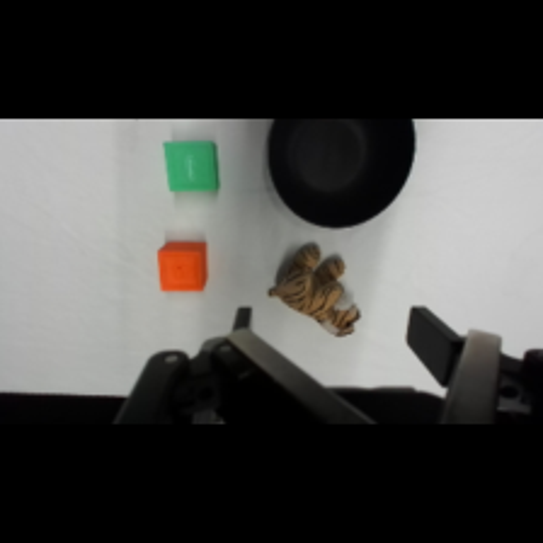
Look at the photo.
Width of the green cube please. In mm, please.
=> 56
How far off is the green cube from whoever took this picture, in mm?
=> 344
